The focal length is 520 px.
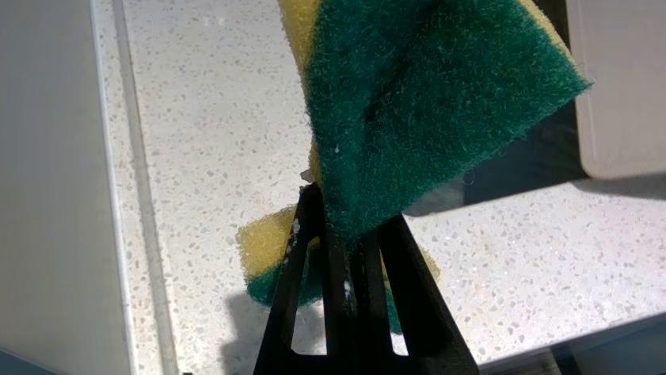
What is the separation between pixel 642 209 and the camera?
0.359 metres

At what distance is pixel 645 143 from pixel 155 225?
0.306 meters

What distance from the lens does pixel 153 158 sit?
34.7cm

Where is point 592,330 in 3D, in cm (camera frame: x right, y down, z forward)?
(15.6, 8.7, 31.4)

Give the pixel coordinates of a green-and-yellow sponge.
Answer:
(426, 68)

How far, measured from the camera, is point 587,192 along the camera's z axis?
36.2 cm

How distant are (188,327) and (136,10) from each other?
261mm

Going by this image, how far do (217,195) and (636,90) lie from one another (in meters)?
0.270

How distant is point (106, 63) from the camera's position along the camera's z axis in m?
0.356

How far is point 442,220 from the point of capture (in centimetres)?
34.2

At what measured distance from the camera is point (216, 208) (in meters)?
0.335

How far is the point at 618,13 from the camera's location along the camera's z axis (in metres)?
0.337

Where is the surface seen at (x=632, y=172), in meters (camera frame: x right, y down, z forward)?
(0.183, -0.009, 0.326)

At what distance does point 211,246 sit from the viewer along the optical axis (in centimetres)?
32.2

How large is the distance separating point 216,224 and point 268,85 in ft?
0.400
